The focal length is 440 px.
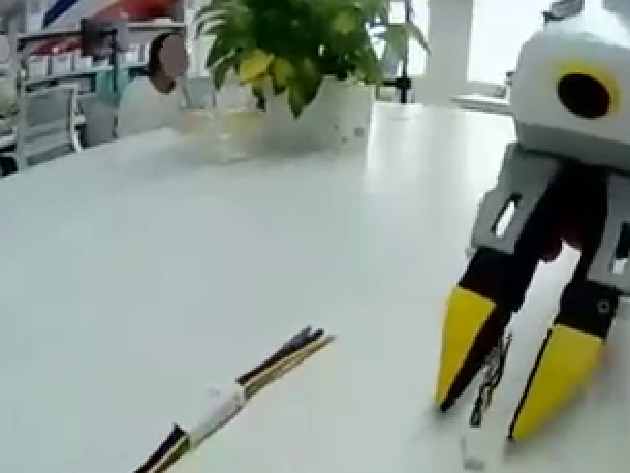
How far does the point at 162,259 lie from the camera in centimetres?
33.1

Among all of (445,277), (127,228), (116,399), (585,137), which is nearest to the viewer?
(585,137)

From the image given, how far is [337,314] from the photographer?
0.247 meters

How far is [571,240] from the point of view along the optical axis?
0.192 m

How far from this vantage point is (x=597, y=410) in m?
0.156

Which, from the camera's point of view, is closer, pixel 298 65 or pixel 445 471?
pixel 445 471

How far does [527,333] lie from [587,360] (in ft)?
0.290

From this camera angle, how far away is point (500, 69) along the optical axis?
4778 millimetres

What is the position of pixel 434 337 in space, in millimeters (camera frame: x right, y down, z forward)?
(63, 54, 221)

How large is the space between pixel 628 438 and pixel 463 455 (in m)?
0.078

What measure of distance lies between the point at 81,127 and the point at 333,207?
2883 millimetres

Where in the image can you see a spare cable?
(193, 438)

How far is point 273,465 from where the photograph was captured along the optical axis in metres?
0.148

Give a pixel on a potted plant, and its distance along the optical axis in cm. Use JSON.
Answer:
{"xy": [296, 36], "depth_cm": 62.6}

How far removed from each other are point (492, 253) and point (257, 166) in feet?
1.606

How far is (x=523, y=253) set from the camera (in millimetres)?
174

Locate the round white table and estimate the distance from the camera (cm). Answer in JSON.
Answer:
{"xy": [65, 294], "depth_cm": 28.6}

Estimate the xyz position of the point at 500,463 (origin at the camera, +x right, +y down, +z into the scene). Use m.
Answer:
(0.068, 0.086, 0.138)

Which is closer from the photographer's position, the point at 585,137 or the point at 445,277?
the point at 585,137

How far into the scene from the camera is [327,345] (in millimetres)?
219
